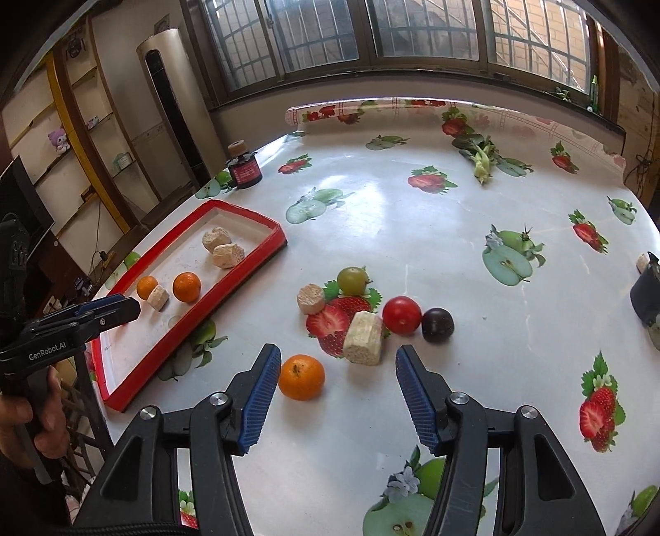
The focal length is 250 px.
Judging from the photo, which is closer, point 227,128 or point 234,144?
point 234,144

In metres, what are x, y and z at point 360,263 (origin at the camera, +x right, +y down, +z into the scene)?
(0.024, -0.021, 0.261)

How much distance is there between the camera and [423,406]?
78 mm

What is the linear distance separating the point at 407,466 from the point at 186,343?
0.790 ft

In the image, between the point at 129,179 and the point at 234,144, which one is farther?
the point at 129,179

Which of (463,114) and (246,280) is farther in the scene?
(463,114)

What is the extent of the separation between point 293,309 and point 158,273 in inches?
10.18

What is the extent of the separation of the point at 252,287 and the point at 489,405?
0.831 feet

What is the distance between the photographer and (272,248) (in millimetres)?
279

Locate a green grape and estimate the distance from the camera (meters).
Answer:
(352, 279), 0.224 meters

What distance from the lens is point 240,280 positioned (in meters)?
0.262

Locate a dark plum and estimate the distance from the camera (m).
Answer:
[437, 325], 0.179 m

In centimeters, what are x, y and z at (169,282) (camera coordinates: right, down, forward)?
(-23.8, -0.2, 30.5)

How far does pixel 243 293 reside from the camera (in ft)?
0.870

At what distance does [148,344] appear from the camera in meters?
0.240

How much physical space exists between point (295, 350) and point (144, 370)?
0.539ft

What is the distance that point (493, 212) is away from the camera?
10.86 inches

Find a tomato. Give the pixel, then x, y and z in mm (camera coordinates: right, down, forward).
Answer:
(401, 314), at (48, 23, 184)

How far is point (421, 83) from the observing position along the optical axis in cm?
90.3

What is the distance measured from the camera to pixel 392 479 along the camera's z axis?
0.131m
